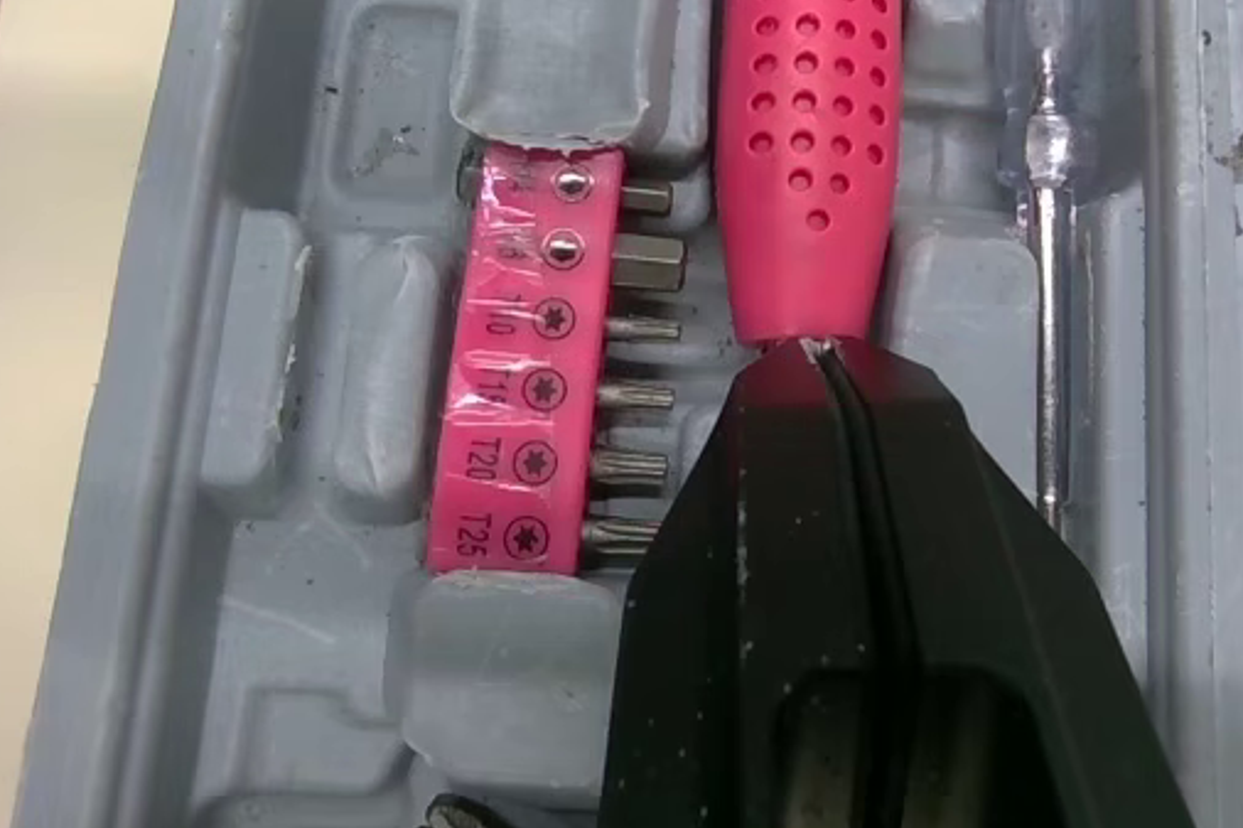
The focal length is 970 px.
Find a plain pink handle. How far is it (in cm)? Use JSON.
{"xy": [809, 94], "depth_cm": 10.4}
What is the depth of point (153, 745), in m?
0.092
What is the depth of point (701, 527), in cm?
7.3
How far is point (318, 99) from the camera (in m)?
0.113
